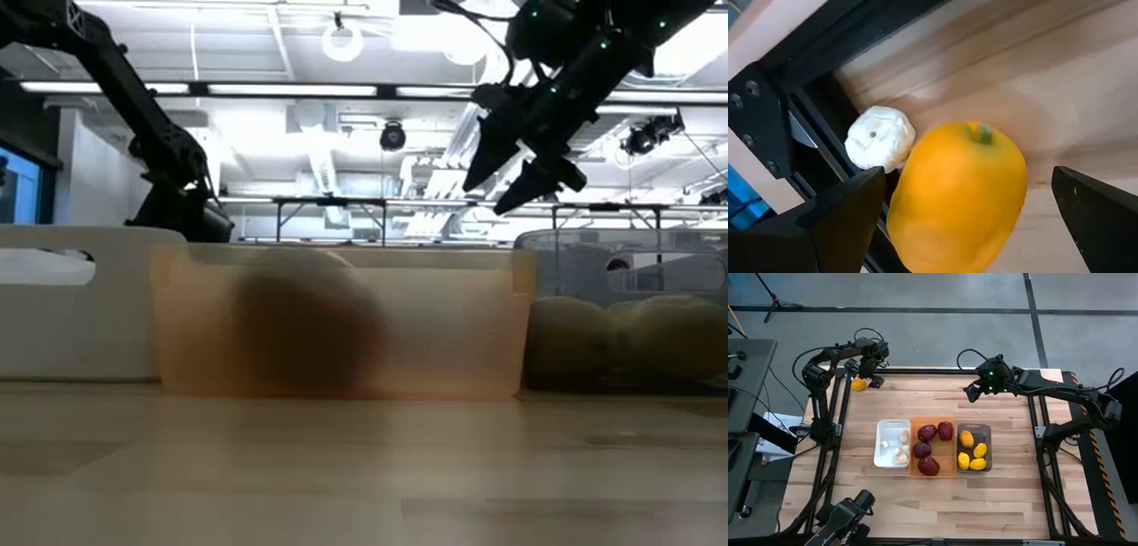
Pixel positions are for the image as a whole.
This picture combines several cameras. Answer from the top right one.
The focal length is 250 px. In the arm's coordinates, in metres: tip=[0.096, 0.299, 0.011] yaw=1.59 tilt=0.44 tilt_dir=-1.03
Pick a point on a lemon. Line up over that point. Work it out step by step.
Lemon: pixel (959, 197)
Spot straight below the gripper: (971, 179)
Gap right in the image ≈ 0.003 m
Gap up in the image ≈ 0.012 m (measured parallel to the ground, though from here the point appears below the landing spot)
Image right, in the arm's axes = (cos(yaw), sin(yaw)) = (cos(1.59), sin(1.59)) = (-0.019, 1.000)
Image up, in the arm's axes = (-sin(yaw), cos(yaw)) = (-1.000, -0.019)
Move = gap right × image right + gap up × image up = 0.003 × (-0.019, 1.000) + 0.012 × (-1.000, -0.019) = (-0.012, 0.003) m
Goal = tip + move = (0.096, 0.299) + (-0.012, 0.003) = (0.084, 0.302) m
Length of the move = √((-0.012)² + 0.003²) = 0.012 m
Already lined up (within 0.02 m)? 0.012 < 0.02, so yes
